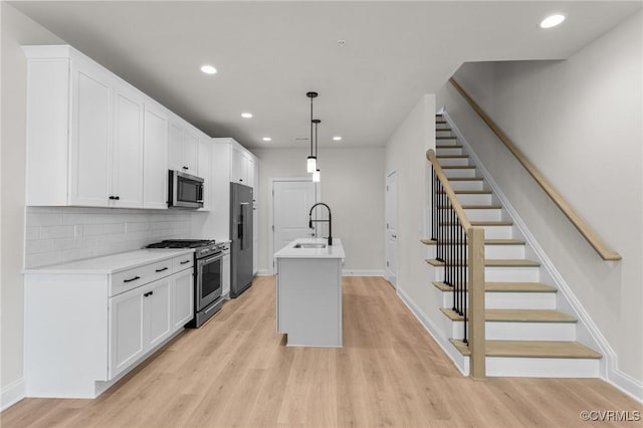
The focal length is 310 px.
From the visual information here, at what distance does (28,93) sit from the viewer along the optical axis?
2164 millimetres

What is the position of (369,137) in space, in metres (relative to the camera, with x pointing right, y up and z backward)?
(0.86, 1.38, -5.60)

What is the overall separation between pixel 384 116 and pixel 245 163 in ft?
8.25

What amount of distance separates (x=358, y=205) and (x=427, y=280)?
312cm

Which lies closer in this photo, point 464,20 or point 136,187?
point 464,20

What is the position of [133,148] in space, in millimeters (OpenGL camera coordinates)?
(-1740, 608, -2873)

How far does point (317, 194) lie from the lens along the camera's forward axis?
646 cm

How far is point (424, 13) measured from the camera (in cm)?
212

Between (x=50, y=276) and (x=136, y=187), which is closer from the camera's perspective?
(x=50, y=276)

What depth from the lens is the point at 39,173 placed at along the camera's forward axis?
2.16 meters

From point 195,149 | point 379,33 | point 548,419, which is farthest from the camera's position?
point 195,149

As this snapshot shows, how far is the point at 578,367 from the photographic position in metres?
2.43

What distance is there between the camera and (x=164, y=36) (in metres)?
2.40

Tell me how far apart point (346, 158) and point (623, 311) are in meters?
4.88

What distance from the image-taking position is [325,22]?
2.22 meters

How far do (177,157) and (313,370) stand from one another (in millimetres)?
2812

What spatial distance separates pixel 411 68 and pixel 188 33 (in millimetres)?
1964

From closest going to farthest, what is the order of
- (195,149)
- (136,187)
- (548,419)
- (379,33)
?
(548,419), (379,33), (136,187), (195,149)

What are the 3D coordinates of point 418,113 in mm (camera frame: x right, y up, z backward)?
(1197, 1247, -3840)

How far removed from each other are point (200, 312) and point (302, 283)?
1365 mm

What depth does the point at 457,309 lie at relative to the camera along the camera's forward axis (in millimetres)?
2756

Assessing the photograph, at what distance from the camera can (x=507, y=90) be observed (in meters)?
3.66
